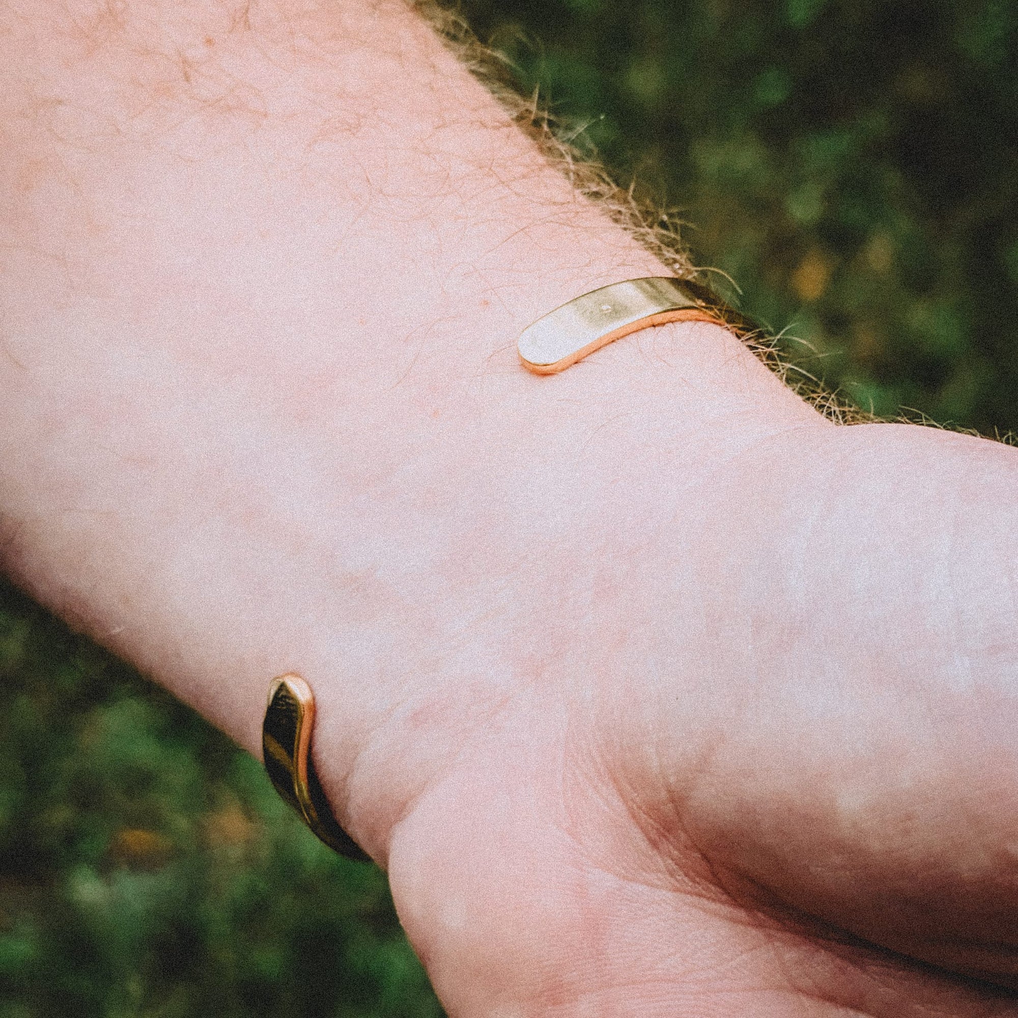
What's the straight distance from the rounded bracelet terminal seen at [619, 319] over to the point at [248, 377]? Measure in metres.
0.041 m

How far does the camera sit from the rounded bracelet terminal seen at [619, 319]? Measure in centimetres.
18.2 cm

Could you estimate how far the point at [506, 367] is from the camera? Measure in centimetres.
18.3 cm

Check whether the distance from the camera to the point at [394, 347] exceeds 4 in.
yes

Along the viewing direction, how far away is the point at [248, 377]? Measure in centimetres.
18.5 cm

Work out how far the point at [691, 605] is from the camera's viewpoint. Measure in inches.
6.6 in

